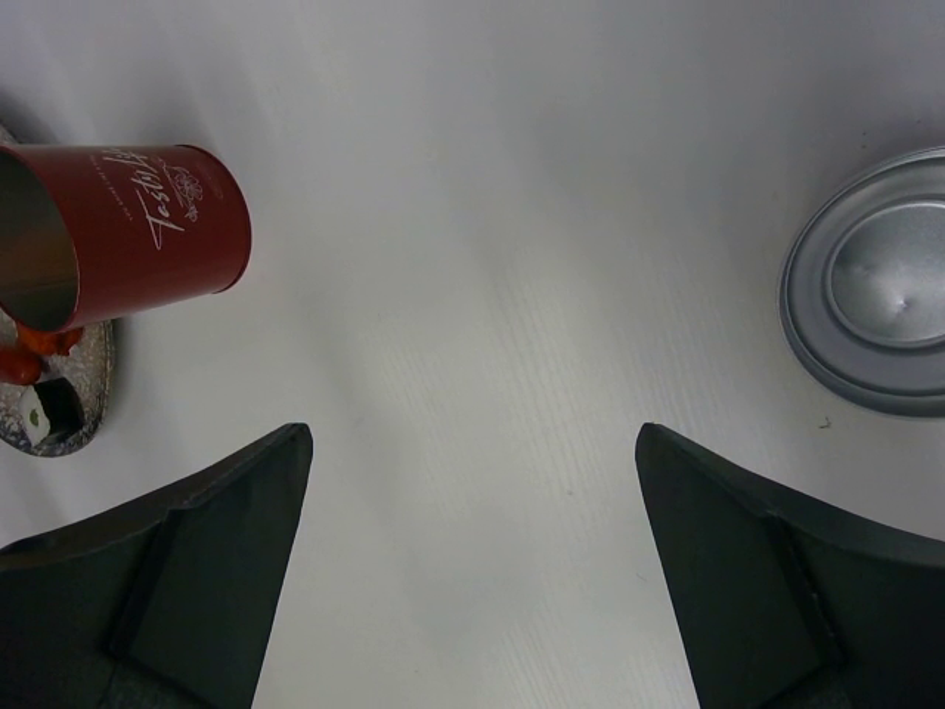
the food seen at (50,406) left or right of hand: Left.
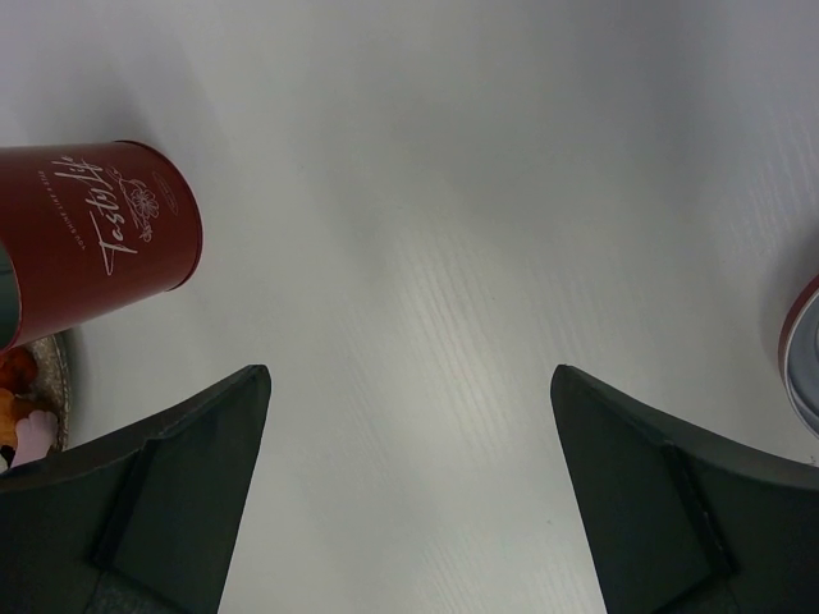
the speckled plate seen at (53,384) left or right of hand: Left.
